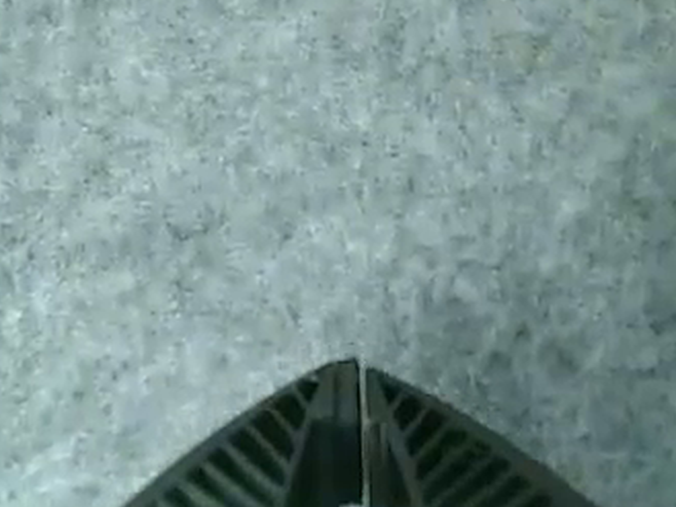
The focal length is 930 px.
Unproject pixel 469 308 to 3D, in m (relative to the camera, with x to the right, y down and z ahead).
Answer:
(0.023, 0.010, 0.162)

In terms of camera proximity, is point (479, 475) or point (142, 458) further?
point (142, 458)

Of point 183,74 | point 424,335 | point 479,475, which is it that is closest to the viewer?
point 479,475

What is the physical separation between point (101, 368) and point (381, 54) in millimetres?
77

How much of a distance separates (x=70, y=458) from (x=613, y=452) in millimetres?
92

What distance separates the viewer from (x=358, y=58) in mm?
178

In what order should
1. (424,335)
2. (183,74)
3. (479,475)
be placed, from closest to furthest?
(479,475) → (424,335) → (183,74)

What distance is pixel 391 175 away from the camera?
17.1 cm

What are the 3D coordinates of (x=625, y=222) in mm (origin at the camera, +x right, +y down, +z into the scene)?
(51, -5, 162)

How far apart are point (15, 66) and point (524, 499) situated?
137 mm

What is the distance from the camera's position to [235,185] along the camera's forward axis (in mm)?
175

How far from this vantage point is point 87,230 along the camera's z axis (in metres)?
0.177

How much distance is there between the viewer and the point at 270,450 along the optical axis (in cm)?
11.2

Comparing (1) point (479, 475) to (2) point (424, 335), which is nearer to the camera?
(1) point (479, 475)

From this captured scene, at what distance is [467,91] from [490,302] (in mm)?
41

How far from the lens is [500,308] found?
0.161m

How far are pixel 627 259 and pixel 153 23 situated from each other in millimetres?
103

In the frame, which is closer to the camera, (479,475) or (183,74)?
(479,475)

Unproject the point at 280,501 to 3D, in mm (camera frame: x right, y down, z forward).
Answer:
(-6, 27, 103)

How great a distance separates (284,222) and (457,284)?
0.034m

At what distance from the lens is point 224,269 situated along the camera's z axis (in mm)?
170

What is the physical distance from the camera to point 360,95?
17.6cm

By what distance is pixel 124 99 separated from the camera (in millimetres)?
183
